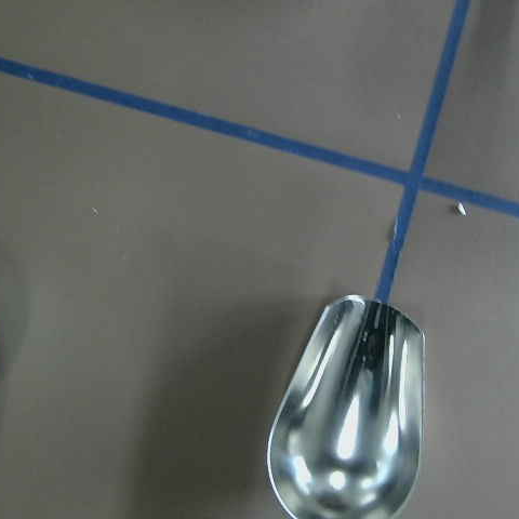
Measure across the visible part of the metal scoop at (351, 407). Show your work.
Real size: about 9.7 cm
Opposite edges: (281, 405), (422, 410)
Size in pixels = sqrt((422 - 281)^2 + (410 - 405)^2) = 141 px
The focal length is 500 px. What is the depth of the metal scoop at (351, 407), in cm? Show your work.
Distance from the camera = focal length * real size / size in pixels = 500 * 9.7 / 141 = 34.4 cm
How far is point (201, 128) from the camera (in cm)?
36.1
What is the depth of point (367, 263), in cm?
35.8
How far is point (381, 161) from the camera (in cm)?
36.0
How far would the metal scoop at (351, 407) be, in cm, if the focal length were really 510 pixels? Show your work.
Distance from the camera = focal length * real size / size in pixels = 510 * 9.7 / 141 = 35.1 cm
